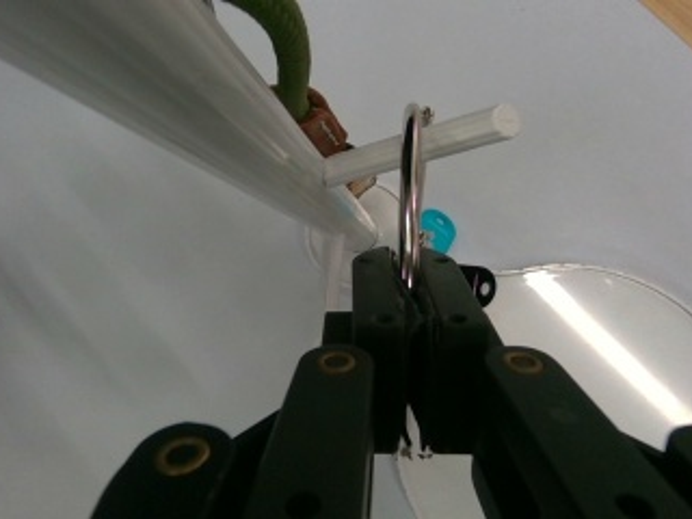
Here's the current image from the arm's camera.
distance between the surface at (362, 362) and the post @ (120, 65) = 5.0 cm
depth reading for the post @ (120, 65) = 5.2 cm
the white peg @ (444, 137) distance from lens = 7.9 cm
